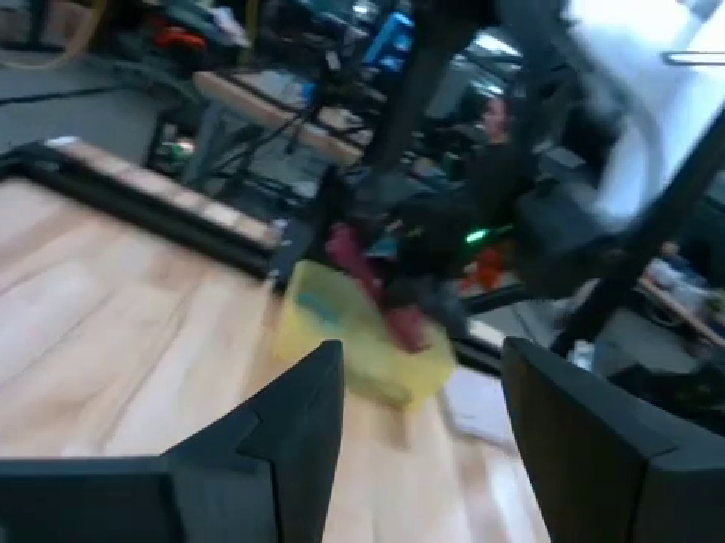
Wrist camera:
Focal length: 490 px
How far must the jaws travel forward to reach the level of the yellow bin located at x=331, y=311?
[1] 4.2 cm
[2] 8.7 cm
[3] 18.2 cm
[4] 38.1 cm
[4]
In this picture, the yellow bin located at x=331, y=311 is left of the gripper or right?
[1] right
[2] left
[2]
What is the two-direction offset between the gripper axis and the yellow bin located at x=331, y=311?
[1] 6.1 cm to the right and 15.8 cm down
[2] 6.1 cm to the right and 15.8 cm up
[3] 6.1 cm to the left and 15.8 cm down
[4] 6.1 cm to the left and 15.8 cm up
[3]
